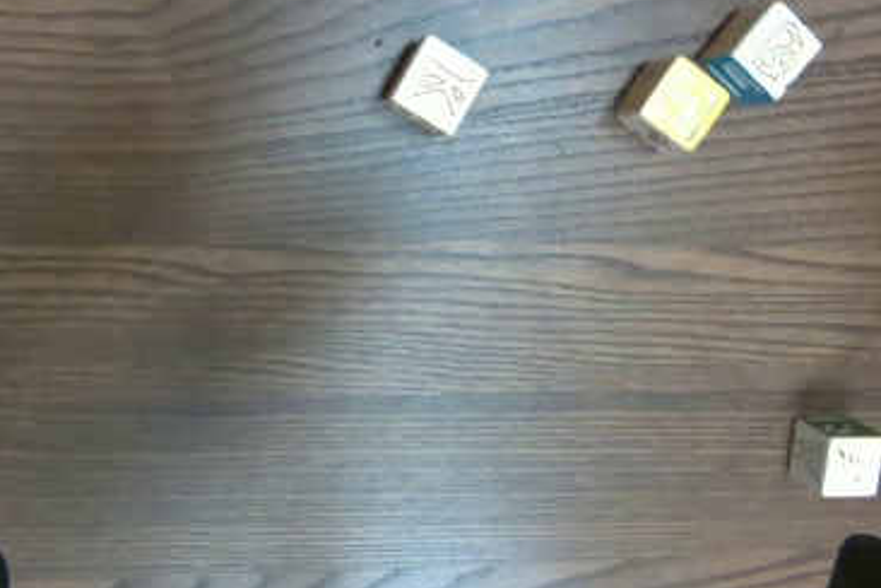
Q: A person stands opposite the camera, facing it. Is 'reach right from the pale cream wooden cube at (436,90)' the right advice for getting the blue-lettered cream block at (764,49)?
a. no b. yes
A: a
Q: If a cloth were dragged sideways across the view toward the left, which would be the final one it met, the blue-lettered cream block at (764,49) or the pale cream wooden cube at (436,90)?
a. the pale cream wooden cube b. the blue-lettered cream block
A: a
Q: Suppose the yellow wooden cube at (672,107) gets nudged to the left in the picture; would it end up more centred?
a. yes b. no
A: a
